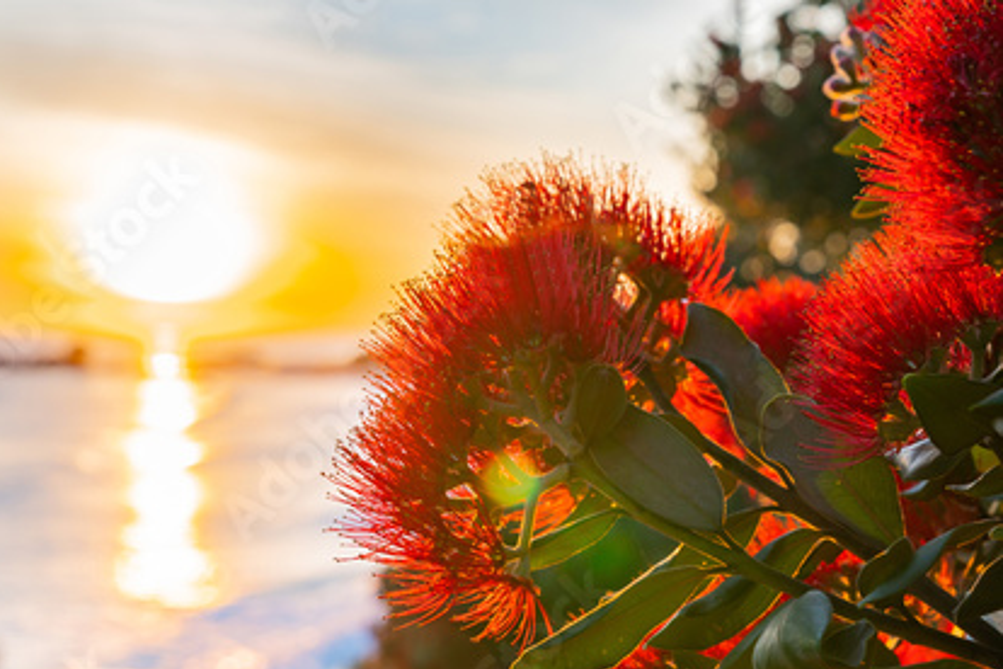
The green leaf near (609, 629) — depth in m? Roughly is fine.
0.47

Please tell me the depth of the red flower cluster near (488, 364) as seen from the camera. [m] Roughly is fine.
0.47

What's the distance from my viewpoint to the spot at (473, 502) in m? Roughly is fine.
0.49

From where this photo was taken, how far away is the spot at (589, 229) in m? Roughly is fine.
0.52

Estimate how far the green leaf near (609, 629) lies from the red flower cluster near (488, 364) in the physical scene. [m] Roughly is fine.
0.07

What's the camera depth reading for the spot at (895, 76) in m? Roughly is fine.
0.45

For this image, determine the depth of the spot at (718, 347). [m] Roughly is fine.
0.50

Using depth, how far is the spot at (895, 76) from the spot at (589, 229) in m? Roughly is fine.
0.10

